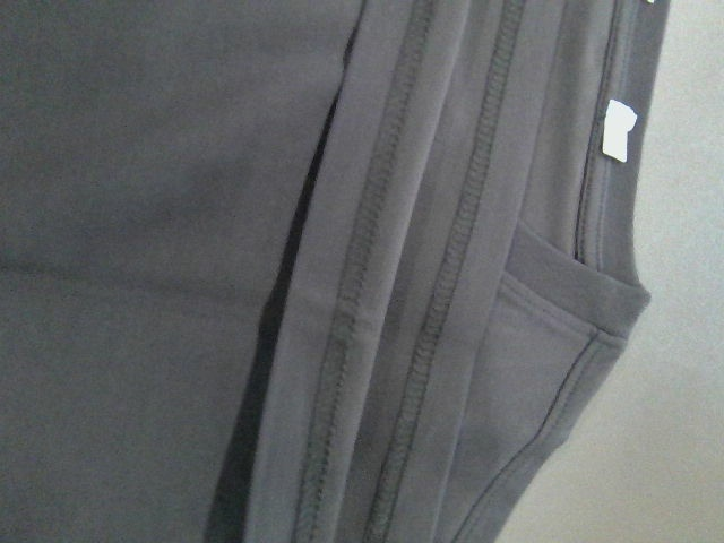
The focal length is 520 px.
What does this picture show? It shows folded dark grey fabric garments with stitched hems and a small white tag, lying on a pale surface.
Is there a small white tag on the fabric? Yes, a small white tag is attached near the upper right.
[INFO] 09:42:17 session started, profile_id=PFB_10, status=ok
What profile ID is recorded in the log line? The profile ID is PFB_10.
From this vantage point, how far off is the point located at (453,283), in inches? Tell me briefly. It's about 6.5 in away.
